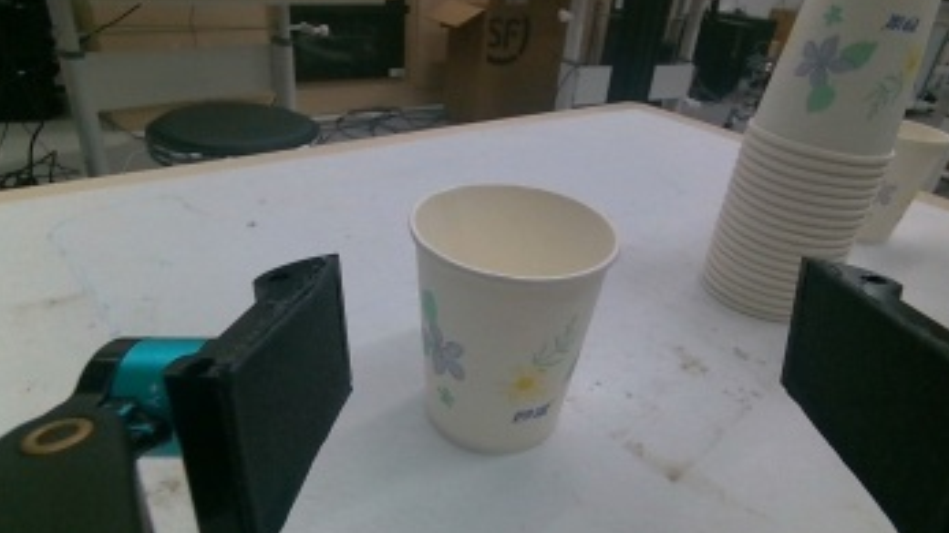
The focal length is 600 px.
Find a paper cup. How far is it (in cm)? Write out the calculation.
Pixel: (838, 94)
Edges: (792, 32), (917, 73)
Apparent size = √((917 - 792)² + (73 - 32)²) = 132 px
Actual size ≈ 5.8 cm
Distance from the camera = focal length · actual size / apparent size = 600 · 5.8 / 132 = 26.4 cm
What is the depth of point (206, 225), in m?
0.346
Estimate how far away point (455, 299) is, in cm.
18.2
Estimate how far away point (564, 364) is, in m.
0.205
